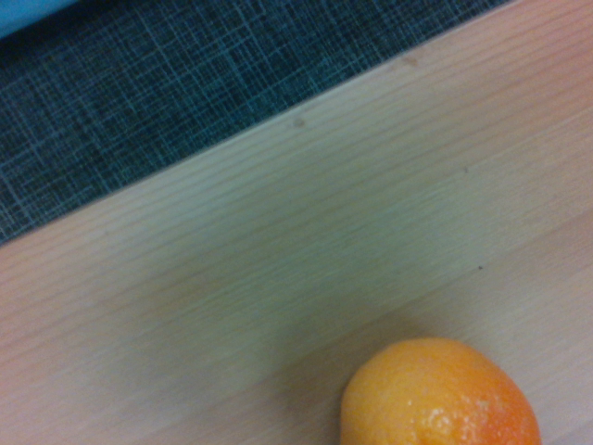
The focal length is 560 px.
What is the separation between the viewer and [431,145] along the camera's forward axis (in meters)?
0.163

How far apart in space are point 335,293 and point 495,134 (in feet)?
0.214

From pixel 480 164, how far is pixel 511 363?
0.059m

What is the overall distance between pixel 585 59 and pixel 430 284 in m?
0.080

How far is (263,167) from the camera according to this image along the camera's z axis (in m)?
0.159

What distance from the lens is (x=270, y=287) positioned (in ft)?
0.525

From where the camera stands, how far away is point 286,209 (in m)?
0.160

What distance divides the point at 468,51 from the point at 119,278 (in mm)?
118

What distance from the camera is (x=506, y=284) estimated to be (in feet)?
0.544

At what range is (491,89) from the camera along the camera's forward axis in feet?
0.537

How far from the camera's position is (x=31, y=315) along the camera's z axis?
154 mm

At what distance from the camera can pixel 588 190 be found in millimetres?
167

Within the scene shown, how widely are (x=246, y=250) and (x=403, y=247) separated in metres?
0.046

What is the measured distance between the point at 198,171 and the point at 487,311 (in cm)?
9.3

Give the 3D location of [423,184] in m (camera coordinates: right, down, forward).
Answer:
(0.037, -0.011, 0.163)

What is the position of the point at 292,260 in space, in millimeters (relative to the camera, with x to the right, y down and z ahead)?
(-1, 10, 160)

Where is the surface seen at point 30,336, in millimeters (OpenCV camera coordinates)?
(-72, 31, 155)

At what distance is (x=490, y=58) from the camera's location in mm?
163
